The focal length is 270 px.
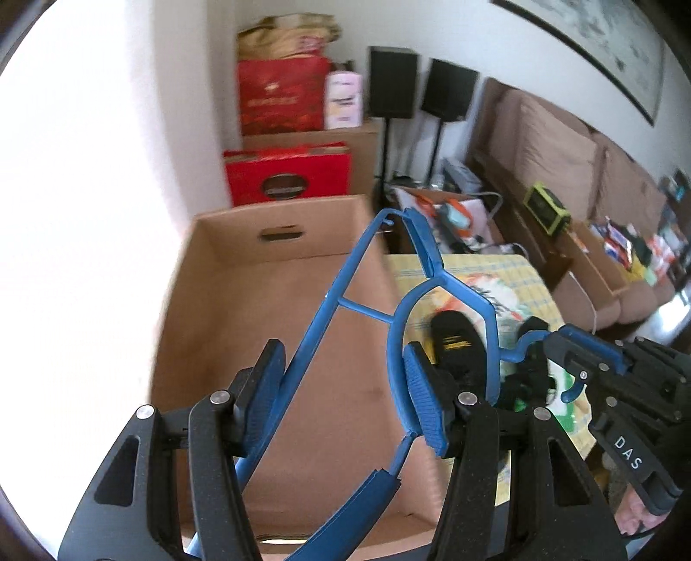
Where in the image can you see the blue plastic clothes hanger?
[436, 276]

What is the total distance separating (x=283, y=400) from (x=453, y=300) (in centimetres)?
34.1

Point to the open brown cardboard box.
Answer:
(277,328)

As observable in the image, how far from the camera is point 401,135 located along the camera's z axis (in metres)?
0.990

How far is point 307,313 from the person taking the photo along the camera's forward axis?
356 mm

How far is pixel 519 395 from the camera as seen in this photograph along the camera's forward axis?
24.7 centimetres

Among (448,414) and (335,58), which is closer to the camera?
(448,414)

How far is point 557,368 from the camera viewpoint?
0.931 ft

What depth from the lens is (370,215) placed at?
1.066 ft

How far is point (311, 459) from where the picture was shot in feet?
0.772

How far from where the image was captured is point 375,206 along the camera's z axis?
0.865 metres

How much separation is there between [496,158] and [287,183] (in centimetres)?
88.1

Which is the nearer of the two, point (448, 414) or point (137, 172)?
point (448, 414)

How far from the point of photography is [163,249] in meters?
0.309

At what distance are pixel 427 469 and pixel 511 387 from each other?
0.548 ft

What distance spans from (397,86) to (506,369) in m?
0.754

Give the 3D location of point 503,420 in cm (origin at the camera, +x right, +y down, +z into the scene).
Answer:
(5.1, 4.5, 6.4)

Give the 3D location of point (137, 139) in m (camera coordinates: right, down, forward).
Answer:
(-0.228, -0.154, 0.199)

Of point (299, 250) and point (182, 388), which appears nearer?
point (182, 388)
